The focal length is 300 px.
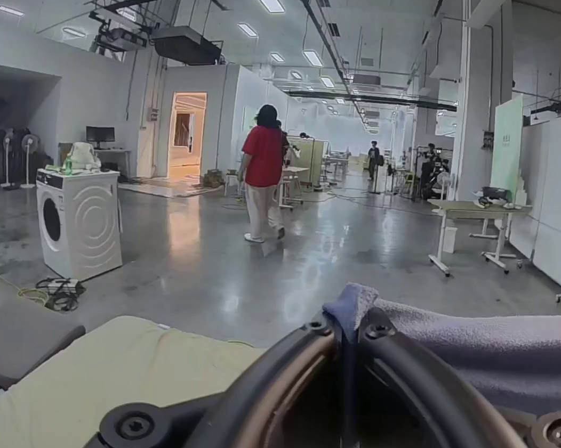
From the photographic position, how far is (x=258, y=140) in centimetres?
322.1

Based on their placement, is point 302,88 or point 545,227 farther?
point 302,88

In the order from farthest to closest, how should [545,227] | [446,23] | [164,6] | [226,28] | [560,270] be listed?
1. [226,28]
2. [164,6]
3. [446,23]
4. [545,227]
5. [560,270]

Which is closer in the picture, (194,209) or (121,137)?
(194,209)

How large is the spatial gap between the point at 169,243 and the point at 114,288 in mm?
1258

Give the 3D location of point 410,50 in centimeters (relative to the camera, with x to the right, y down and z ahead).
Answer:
(320.5, -451.2, 644.3)

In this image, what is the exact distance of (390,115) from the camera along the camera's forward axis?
20.892ft

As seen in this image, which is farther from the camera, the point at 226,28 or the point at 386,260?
the point at 226,28

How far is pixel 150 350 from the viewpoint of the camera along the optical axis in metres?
0.964

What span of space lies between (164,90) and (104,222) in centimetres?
591.9

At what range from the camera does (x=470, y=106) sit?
464.1 cm

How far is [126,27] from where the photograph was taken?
5.668 m

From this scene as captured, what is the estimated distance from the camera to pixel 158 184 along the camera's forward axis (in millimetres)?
6894

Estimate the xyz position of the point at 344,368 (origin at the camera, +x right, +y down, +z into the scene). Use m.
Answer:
(0.018, 0.049, 0.093)

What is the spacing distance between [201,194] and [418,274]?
4787mm

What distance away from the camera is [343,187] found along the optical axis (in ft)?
22.687

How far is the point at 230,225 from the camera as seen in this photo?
444.6 centimetres

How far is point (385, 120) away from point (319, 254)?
448.4cm

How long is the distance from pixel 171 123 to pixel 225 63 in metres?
1.999

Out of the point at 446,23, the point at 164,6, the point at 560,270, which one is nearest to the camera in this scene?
the point at 560,270

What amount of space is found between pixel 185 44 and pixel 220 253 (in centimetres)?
507.8

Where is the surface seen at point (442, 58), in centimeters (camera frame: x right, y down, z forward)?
(357.3, -377.8, 547.1)

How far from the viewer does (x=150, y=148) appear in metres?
7.129
